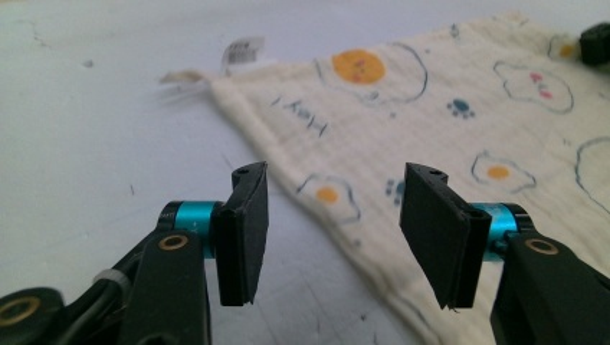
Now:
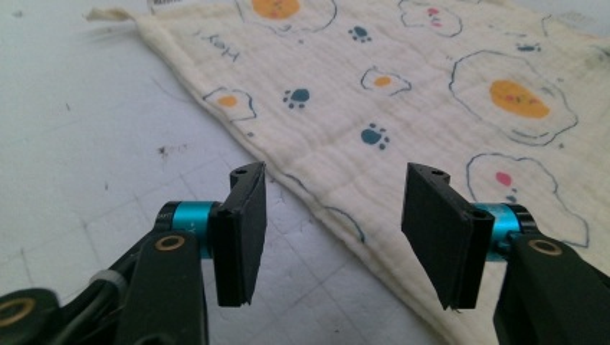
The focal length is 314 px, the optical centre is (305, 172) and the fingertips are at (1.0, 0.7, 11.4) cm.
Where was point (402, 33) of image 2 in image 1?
[509, 110]
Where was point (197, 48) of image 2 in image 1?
[280, 121]
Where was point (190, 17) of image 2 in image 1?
[268, 80]
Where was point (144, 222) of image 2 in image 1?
out of view
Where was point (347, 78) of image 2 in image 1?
[455, 166]
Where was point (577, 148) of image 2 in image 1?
out of view
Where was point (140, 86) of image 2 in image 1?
[211, 166]
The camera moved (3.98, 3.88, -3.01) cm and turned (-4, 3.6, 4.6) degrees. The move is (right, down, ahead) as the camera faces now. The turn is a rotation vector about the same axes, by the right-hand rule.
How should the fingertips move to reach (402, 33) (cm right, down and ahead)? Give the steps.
Match in image 1: (509, 110)
Lens distortion: small
With the camera's turn undone = (509, 110) rotated by (4, -3.6, -4.6) degrees = (479, 74)
Disparity in x = 479 - 402 = 77 px
Pixels from centre = 479 - 305 = 174 px
Depth = (focal length × move right - pixels from centre × move ahead) / disparity = (314 × 3.98 - 174 × (-3.01)) / 77 = (1249.72 - (-523.74)) / 77 = 1773.46 / 77 = 23.0 cm
Right of the camera ≈ 7.2 cm
Down from the camera ≈ -10.3 cm
From the fingertips = (right, down, depth) - fingertips = (7.2, -10.3, 23.0) - (1.0, 0.7, 11.4) = (6.2, -11.0, 11.6) cm
Between the fingers? no
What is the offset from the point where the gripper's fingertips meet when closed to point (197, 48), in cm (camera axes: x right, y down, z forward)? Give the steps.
Match in image 1: (280, 121)
Lens distortion: small
With the camera's turn undone = (280, 121) rotated by (4, -3.6, -4.6) degrees = (255, 101)
Disparity in x = 255 - 197 = 58 px
Pixels from centre = 255 - 305 = -50 px
Depth = (focal length × move right - pixels from centre × move ahead) / disparity = (314 × 3.98 - (-50) × (-3.01)) / 58 = (1249.72 - 150.5) / 58 = 1099.22 / 58 = 19.0 cm
Right of the camera = (x - centre x) × depth / focal length = (197 - 305) × 19.0 / 314 = -6.5 cm
Down from the camera = (y - centre y) × depth / focal length = (48 - 172) × 19.0 / 314 = -7.5 cm
From the fingertips = (right, down, depth) - fingertips = (-6.5, -7.5, 19.0) - (1.0, 0.7, 11.4) = (-7.5, -8.2, 7.6) cm
Between the fingers? no
